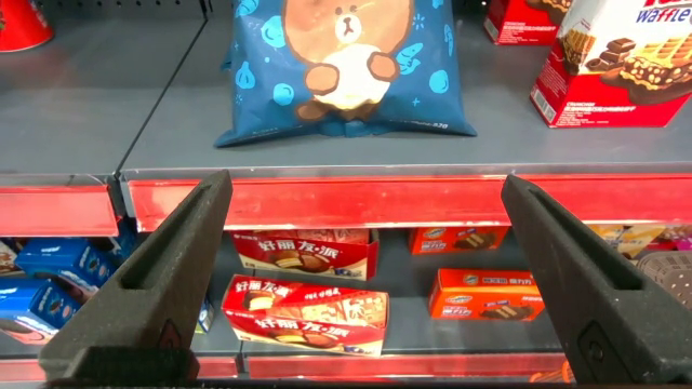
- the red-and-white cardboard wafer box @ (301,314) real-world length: 23.7 centimeters
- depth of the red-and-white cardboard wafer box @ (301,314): 50.0 centimeters
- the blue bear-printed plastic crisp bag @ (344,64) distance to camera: 23.4 centimeters
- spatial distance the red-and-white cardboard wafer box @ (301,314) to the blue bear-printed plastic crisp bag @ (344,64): 37.5 centimeters
